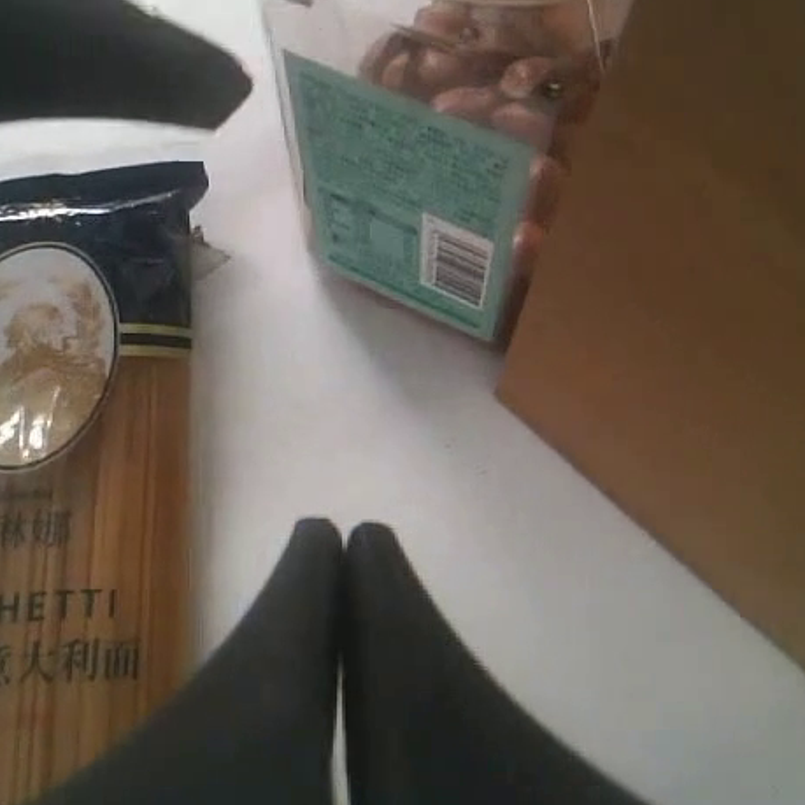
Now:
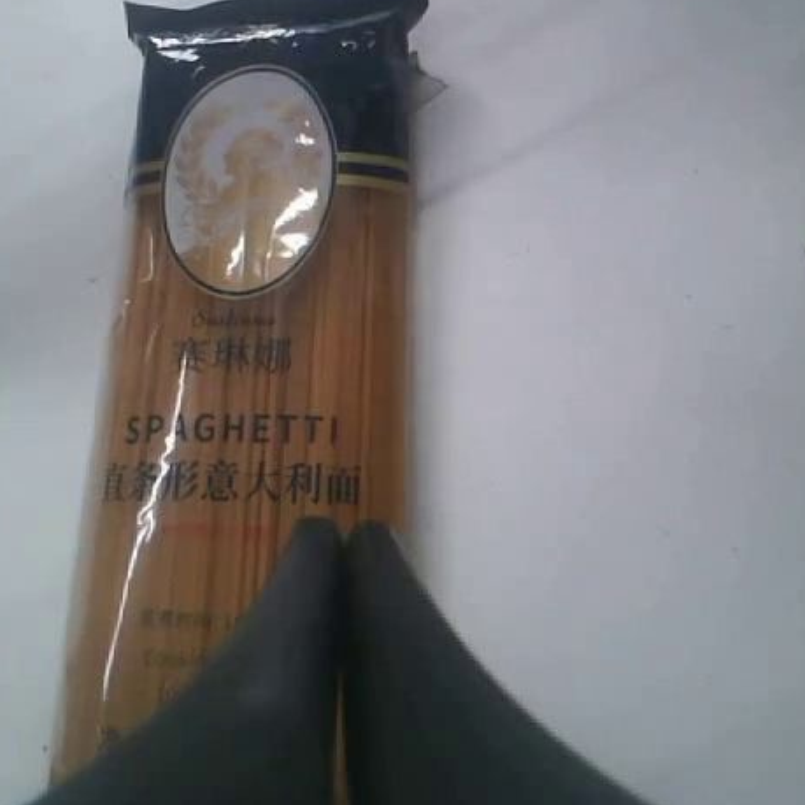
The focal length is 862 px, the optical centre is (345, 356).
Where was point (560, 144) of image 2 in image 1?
[332, 310]
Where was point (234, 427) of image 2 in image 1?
[7, 607]
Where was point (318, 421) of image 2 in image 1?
[96, 594]
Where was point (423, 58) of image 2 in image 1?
[206, 232]
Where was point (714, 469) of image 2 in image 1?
[477, 609]
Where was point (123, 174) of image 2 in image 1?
out of view
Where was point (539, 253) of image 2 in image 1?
[316, 411]
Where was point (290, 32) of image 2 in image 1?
[74, 211]
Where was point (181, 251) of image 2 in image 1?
out of view
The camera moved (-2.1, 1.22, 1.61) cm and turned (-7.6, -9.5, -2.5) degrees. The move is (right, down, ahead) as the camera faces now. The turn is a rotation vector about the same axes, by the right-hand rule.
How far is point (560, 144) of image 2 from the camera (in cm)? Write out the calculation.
In image 1: (332, 310)
Lens distortion: small
Corrected for the turn = (332, 310) rotated by (7.6, 9.5, 2.5) degrees = (482, 195)
Disparity in x = 482 − 560 = -78 px
Pixels from centre = 482 − 345 = 137 px
Depth = (focal length × move right − pixels from centre × move ahead) ÷ disparity = (862 × (-2.1) − 137 × 1.61) ÷ (-78) = (-1810.2 − 220.57) ÷ (-78) = -2030.77 ÷ (-78) = 26.0 cm
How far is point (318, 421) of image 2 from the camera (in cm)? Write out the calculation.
In image 1: (96, 594)
Lens distortion: small
Corrected for the turn = (96, 594) rotated by (7.6, 9.5, 2.5) degrees = (243, 461)
Disparity in x = 243 − 318 = -75 px
Pixels from centre = 243 − 345 = -102 px
Depth = (focal length × move right − pixels from centre × move ahead) ÷ disparity = (862 × (-2.1) − (-102) × 1.61) ÷ (-75) = (-1810.2 − (-164.22)) ÷ (-75) = -1645.98 ÷ (-75) = 21.9 cm
